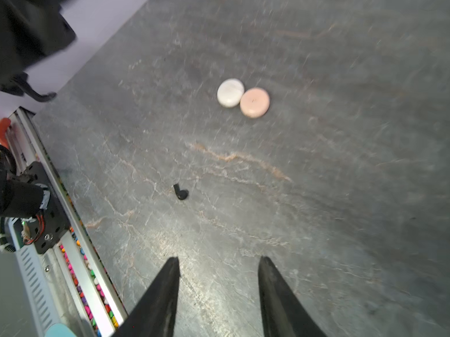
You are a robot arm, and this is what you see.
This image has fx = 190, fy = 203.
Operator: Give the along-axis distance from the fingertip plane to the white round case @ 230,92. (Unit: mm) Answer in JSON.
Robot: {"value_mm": 299}
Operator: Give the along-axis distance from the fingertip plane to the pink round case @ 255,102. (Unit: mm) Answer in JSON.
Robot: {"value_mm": 270}
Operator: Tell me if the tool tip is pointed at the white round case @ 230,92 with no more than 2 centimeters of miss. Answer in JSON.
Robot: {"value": false}
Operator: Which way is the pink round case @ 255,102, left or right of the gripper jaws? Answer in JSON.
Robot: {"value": "right"}
